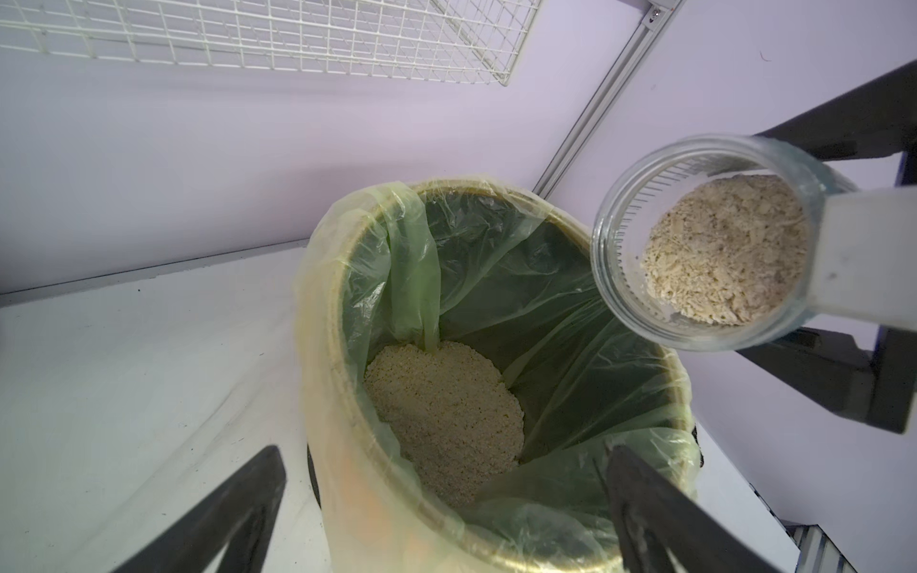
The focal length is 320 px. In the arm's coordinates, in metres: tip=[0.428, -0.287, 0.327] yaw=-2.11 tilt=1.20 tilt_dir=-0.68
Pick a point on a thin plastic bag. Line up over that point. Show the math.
Thin plastic bag: pixel (434, 261)
Spot straight below the gripper: (418, 489)
Gap right in the picture: about 0.015 m
Gap up in the picture: about 0.156 m
Picture right, in the arm's axes = (cos(yaw), sin(yaw)) = (cos(-2.11), sin(-2.11)) = (-0.513, -0.858)
Picture up, in the arm's axes = (-sin(yaw), cos(yaw)) = (0.858, -0.513)
Move = gap right * picture right + gap up * picture up = 0.015 * (-0.513, -0.858) + 0.156 * (0.858, -0.513) = (0.126, -0.093) m
Target = tip + move = (0.428, -0.287) + (0.126, -0.093) = (0.554, -0.380) m
Length of the move = sqrt(0.126^2 + (-0.093)^2) = 0.157 m
Lined up already (within 0.02 m)? 0.157 >= 0.02, so no
